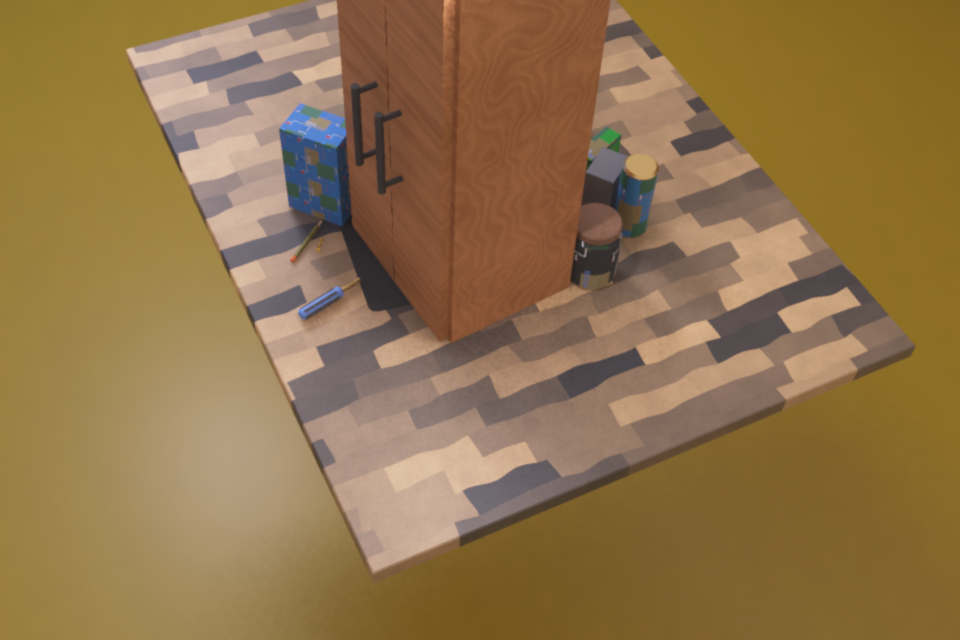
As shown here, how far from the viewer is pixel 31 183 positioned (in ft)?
10.18

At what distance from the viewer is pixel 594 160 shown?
184.7 centimetres

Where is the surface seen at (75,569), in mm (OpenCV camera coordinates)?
(-813, 501, 2454)

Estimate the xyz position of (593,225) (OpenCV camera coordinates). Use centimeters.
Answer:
(16.1, -13.4, 173.3)

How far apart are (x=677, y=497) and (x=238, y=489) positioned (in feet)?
3.06

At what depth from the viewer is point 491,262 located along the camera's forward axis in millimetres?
1645

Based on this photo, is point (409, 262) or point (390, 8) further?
point (409, 262)

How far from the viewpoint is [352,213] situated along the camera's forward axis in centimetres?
183.8

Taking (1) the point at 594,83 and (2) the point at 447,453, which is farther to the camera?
(2) the point at 447,453

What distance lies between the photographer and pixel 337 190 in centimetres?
180.4

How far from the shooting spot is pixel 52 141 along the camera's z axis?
3.20 metres

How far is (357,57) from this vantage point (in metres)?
1.55

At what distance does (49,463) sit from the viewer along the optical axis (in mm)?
2602

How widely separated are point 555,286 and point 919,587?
1.22 m

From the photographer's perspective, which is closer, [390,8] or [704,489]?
[390,8]

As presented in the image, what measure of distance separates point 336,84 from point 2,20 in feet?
6.14

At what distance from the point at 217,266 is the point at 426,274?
1.41 meters

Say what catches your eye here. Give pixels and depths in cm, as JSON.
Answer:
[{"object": "box", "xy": [316, 164], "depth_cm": 178.0}, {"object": "jar", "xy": [596, 246], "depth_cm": 173.1}]
